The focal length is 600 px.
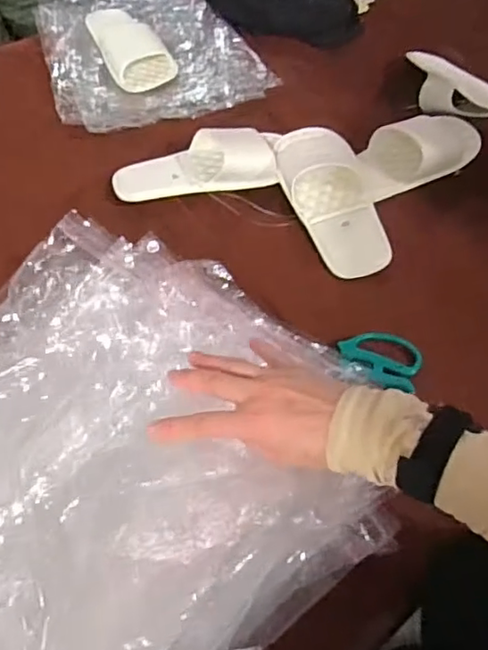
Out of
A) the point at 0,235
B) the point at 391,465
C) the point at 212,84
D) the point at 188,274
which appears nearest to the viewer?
the point at 391,465

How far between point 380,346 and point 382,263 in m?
0.105

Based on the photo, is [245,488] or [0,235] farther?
[0,235]

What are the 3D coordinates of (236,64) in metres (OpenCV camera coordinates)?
(-0.011, -0.401, 0.899)

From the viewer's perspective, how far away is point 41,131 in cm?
76.8

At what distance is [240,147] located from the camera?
0.748 metres

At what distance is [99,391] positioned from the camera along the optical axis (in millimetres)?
517

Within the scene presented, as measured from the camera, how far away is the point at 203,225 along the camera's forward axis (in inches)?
28.83

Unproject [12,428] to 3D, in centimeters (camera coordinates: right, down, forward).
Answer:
(-18.4, 8.2, 49.3)

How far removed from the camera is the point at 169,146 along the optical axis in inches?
31.68

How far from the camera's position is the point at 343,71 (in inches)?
35.48

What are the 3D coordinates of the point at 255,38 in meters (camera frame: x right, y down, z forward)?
(0.019, -0.462, 0.939)

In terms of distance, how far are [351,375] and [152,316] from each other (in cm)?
19.6

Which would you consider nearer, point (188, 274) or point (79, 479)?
point (79, 479)

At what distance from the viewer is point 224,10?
97.5 cm

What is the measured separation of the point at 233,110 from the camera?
2.761ft

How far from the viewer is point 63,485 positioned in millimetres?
486

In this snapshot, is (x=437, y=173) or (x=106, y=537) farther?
(x=437, y=173)

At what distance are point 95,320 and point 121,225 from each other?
0.232 meters

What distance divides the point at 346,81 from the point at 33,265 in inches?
23.34

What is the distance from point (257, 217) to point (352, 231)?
0.122 meters

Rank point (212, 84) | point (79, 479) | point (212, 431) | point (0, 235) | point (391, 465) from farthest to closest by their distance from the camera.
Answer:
point (212, 84) > point (0, 235) > point (79, 479) > point (212, 431) > point (391, 465)

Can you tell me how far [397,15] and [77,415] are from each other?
34.58 inches
